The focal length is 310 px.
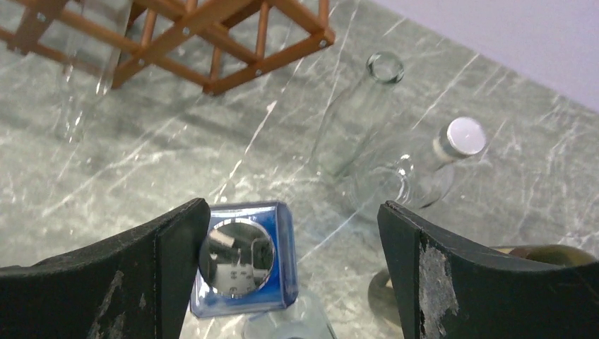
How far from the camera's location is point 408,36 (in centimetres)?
55.7

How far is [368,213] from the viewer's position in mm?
438

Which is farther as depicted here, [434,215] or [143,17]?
[143,17]

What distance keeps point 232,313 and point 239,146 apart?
333 mm

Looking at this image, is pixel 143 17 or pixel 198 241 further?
pixel 143 17

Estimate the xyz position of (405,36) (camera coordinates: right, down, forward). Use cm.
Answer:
(18.3, -24.0, 55.7)

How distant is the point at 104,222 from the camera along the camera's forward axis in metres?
0.424

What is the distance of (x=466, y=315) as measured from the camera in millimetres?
68

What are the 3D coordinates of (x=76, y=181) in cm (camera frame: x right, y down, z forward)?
(-32.8, 1.9, 43.6)

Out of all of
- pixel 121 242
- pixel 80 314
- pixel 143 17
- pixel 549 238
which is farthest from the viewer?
pixel 143 17

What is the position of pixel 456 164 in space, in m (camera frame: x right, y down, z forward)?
(0.247, -0.006, 0.497)

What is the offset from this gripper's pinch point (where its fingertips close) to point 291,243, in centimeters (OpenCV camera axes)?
(-0.3, 2.7, 3.7)

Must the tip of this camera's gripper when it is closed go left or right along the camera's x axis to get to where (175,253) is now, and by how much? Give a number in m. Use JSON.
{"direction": "left", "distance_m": 0.042}

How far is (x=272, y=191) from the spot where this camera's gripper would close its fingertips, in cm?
31.2

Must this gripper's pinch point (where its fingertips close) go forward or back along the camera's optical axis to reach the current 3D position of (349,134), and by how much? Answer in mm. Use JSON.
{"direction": "forward", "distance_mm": 171}

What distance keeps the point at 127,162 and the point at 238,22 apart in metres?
0.277

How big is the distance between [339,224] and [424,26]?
0.403m

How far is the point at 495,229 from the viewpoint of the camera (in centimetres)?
47.4

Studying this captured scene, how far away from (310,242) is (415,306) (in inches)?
13.78

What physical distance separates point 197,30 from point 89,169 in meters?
0.270

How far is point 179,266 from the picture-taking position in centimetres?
11.6

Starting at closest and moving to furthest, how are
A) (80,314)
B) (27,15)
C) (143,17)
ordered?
(80,314), (27,15), (143,17)

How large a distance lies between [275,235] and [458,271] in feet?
0.361

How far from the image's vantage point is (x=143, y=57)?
39.4cm

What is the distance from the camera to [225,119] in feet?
1.580

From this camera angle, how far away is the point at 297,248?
17.29 inches

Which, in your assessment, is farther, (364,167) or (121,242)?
(364,167)
